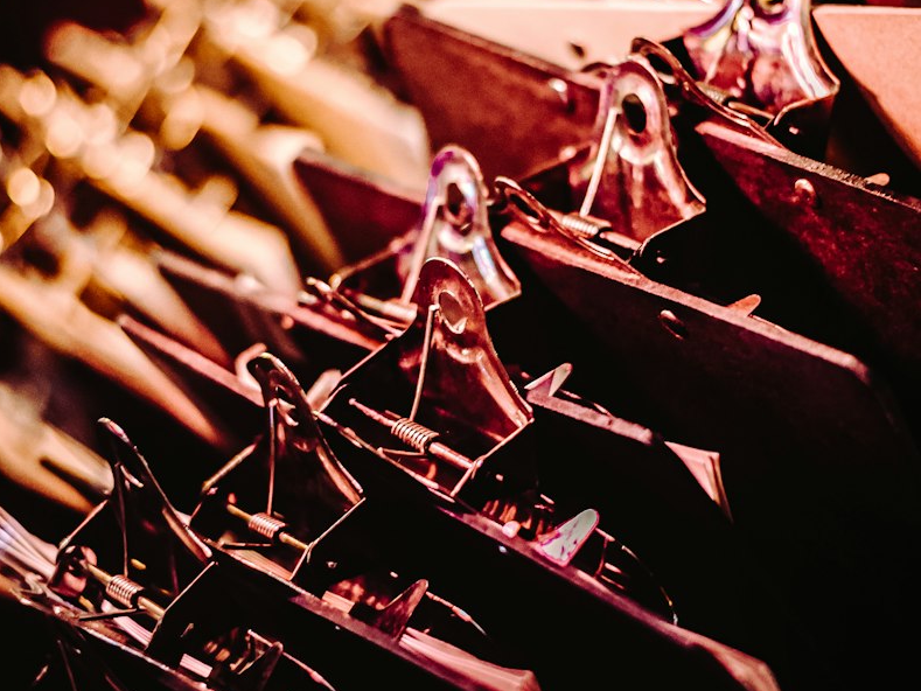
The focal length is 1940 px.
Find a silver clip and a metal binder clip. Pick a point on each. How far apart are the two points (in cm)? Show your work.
Silver clip: at (634, 161), depth ≈ 48.6 cm
Metal binder clip: at (451, 365), depth ≈ 46.9 cm
Gap in the image plane ≈ 6.9 cm
Depth gap = 48.6 - 46.9 = 1.7 cm
Distance = √(gap in the image plane² + depth gap²) = √(6.9² + 1.7²) = 7.1 cm
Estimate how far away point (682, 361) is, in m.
0.449
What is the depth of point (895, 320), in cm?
45.4
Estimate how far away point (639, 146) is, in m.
0.484
